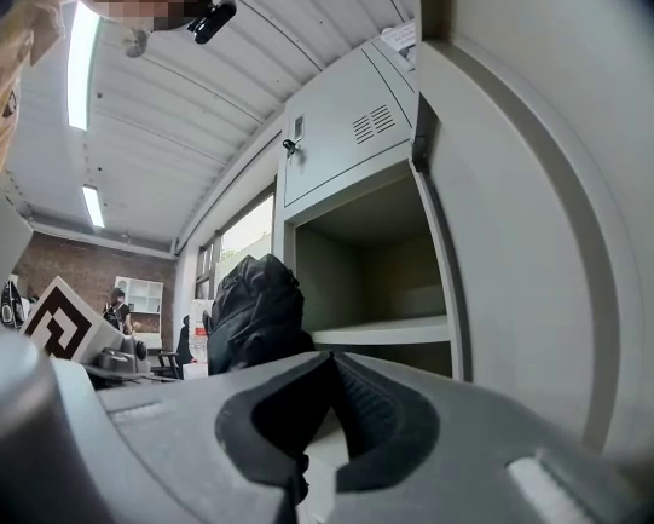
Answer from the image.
Q1. Farther one, the spot at pixel <351, 241> or the spot at pixel <194, 144>?
(A) the spot at pixel <351, 241>
(B) the spot at pixel <194, 144>
A1. (B)

Q2. What depth does the camera see the spot at pixel <432, 294> at?
(A) 28.5 centimeters
(B) 52.0 centimeters
A2. (B)

Q3. Along the viewing direction, how far away is the spot at pixel <162, 202>?
(A) 463.6 centimeters
(B) 56.1 centimeters
(C) 113.4 centimeters
(D) 229.3 centimeters
A3. (D)

Q4. Tell me how much more distant the spot at pixel <301, 150> is than the spot at pixel <414, 114>.
(A) 22.0 centimeters
(B) 33.7 centimeters
A4. (A)

Q5. Quick one: depth of the spot at pixel <169, 234>?
(A) 68.0 centimeters
(B) 148.7 centimeters
(C) 325.3 centimeters
A5. (C)

Q6. Tell me the distance between the spot at pixel <169, 234> and the spot at pixel <162, 202>.
(A) 244.6 centimeters
(B) 128.2 centimeters
(C) 466.9 centimeters
A6. (B)

